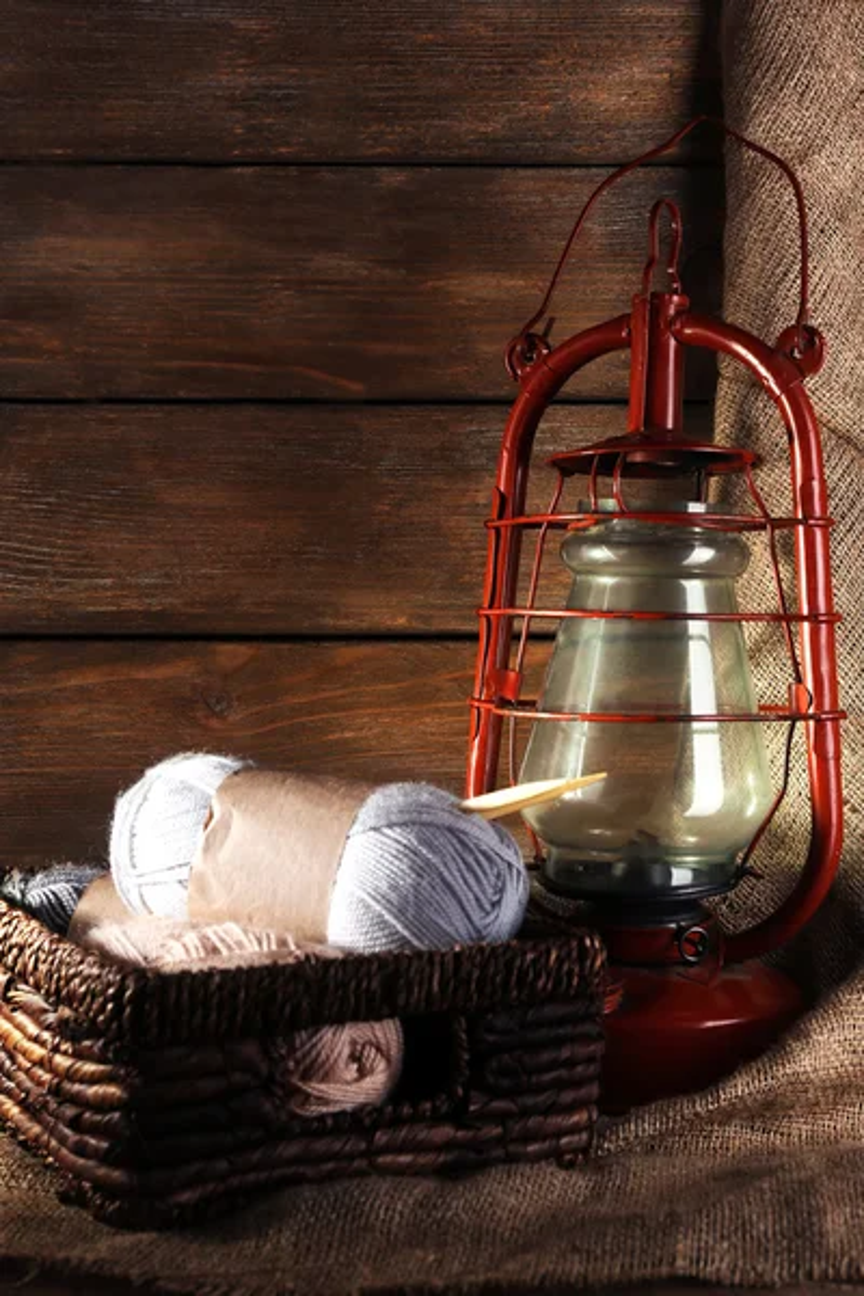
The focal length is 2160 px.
1. How much length does the lamp glass chimney seen at x=659, y=757 have?
[a] 42.7 cm [b] 25.2 cm [c] 14.9 cm
[c]
2. Is the kerosene lamp seen at x=668, y=670's width under 8.1 cm?
[a] No [b] Yes
[a]
3. Estimate the actual length of the cream yarn skein seen at x=379, y=862.
[a] 6.0 cm [b] 13.8 cm [c] 20.8 cm [d] 9.1 cm
[b]
4. What is the maximum extent of the kerosene lamp seen at x=668, y=670?
[a] 20.6 cm [b] 35.4 cm
[b]
5. The cream yarn skein seen at x=379, y=862 is how far from the camera?
[a] 128.9 cm [b] 234.6 cm [c] 70.8 cm
[c]
6. How wide is the lamp glass chimney seen at x=659, y=757 where the fingers would close on it?
[a] 34.1 cm [b] 16.7 cm [c] 69.7 cm [d] 8.2 cm
[d]
7. Depth of the wooden knitting needle seen at x=525, y=795 from the viewer?
[a] 74.2 cm [b] 46.4 cm [c] 29.0 cm
[a]
